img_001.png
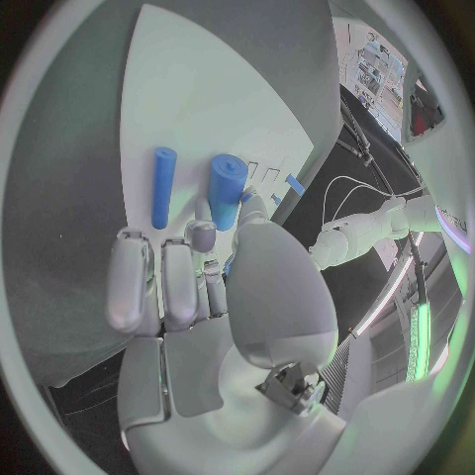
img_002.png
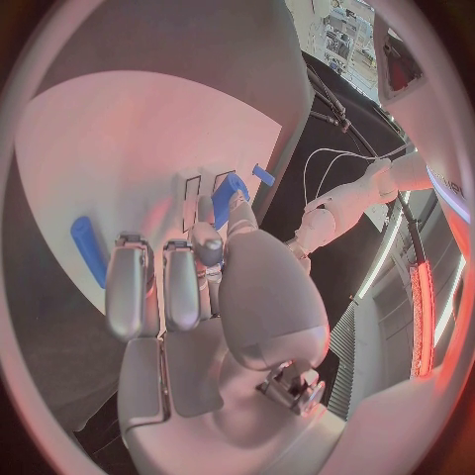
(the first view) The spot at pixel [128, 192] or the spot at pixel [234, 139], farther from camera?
the spot at pixel [234, 139]
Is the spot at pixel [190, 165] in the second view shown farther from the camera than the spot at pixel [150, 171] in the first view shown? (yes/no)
yes
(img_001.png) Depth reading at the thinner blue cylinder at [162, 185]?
8 cm
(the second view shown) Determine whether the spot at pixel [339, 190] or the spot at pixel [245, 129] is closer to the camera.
the spot at pixel [245, 129]
